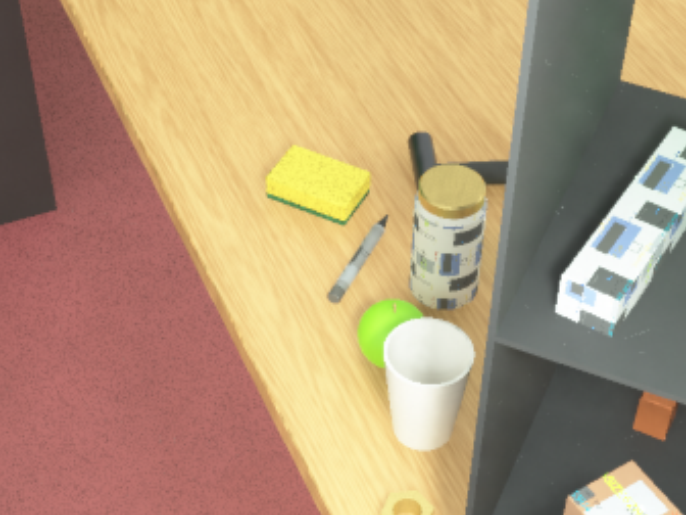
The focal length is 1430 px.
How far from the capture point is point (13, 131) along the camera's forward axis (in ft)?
8.458

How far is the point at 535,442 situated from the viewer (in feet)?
4.043

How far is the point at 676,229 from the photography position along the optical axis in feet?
3.176

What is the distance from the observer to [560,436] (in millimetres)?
1237

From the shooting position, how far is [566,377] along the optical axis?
50.54 inches

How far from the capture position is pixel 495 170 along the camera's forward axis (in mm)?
1450

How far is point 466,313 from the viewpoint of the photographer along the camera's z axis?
52.91 inches

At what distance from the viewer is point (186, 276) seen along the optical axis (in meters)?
2.630

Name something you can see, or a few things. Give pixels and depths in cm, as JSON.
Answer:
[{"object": "nut", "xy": [407, 505], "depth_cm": 118.1}, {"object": "block", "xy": [654, 415], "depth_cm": 121.7}, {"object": "jar", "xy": [448, 236], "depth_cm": 126.9}]
